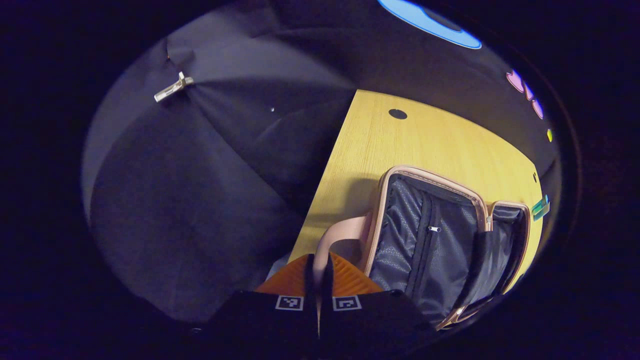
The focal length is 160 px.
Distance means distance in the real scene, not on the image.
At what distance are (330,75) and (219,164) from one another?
42.5cm

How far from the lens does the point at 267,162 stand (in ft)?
1.56

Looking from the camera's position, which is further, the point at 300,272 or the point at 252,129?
the point at 252,129

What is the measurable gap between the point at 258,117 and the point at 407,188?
43.1cm

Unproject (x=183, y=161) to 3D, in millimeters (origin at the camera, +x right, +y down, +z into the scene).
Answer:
(-281, -52, 238)

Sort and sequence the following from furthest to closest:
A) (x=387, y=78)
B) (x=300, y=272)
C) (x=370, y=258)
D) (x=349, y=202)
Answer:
(x=387, y=78)
(x=349, y=202)
(x=370, y=258)
(x=300, y=272)

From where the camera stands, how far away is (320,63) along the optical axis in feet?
1.11

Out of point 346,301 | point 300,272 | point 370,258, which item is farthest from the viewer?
point 370,258

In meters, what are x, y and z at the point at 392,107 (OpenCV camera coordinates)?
(0.222, -0.261, 0.400)

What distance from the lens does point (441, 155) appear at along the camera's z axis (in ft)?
0.98

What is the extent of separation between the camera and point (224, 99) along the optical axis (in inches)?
11.72

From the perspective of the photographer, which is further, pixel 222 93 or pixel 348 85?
pixel 348 85

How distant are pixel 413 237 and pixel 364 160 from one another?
0.19 m

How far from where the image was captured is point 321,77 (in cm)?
38.6

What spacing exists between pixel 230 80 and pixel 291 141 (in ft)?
0.96

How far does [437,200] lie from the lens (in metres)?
0.21

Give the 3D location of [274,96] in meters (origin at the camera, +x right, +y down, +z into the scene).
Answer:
(-0.130, -0.285, 0.384)

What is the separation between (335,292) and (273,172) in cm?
45.2

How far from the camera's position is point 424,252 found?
0.609 feet

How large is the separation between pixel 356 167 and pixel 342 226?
174mm

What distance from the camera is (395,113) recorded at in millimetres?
385

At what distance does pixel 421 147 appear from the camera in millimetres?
317
